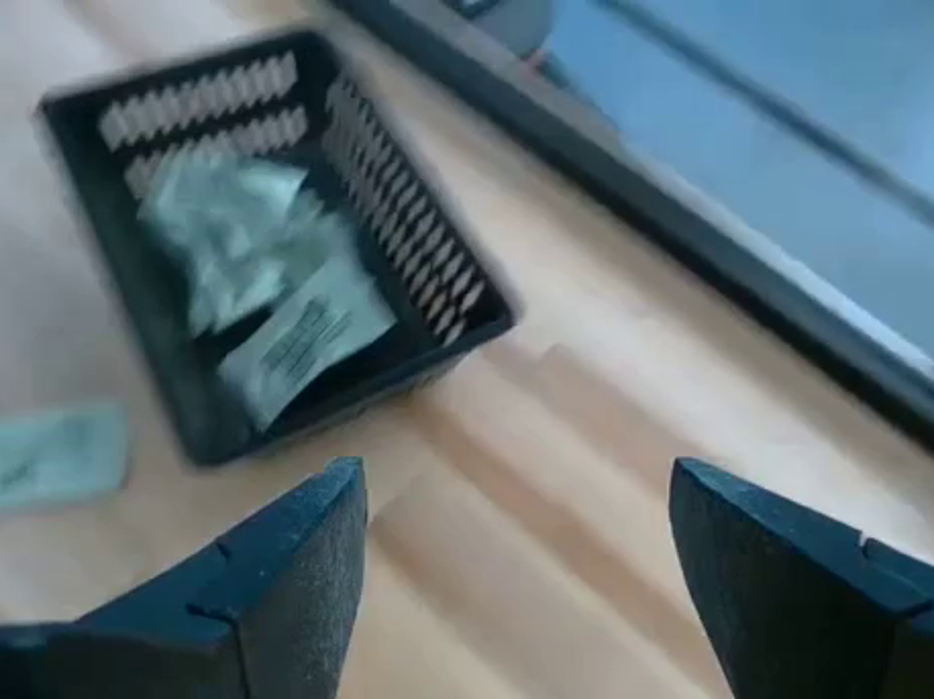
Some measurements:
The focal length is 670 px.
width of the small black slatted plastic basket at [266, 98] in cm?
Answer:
The small black slatted plastic basket at [266, 98]: about 11.1 cm.
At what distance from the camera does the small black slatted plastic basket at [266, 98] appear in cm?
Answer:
The depth is 27.4 cm.
